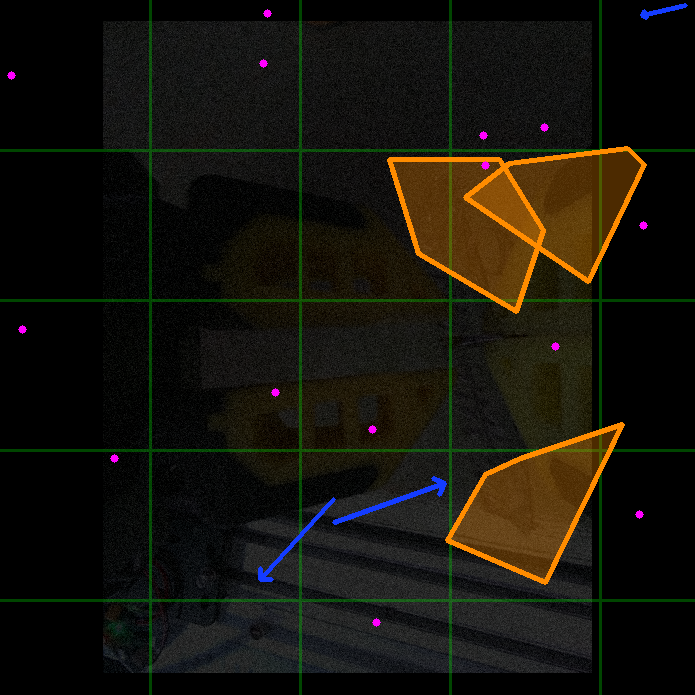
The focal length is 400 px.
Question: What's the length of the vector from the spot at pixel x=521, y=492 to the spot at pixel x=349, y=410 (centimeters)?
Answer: My estimate is 20.2 centimetres.

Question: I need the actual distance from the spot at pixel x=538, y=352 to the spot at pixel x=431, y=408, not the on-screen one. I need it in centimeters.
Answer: 3.7 centimetres

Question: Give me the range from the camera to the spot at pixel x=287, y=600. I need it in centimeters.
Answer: 27.4 centimetres.

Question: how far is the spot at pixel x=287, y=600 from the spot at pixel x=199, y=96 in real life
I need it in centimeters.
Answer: That's roughly 40.6 centimetres.

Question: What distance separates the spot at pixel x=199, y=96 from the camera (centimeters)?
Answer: 33.9 centimetres from the camera.

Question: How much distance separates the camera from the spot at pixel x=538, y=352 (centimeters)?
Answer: Maybe 6.7 centimetres.

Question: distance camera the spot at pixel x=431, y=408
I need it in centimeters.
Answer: Looks like 9.9 centimetres.

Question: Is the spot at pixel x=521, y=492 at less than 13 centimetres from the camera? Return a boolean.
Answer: false

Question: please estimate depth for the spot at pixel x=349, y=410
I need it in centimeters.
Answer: Looks like 9.0 centimetres.

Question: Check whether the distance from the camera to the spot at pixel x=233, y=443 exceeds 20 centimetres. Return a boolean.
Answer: false

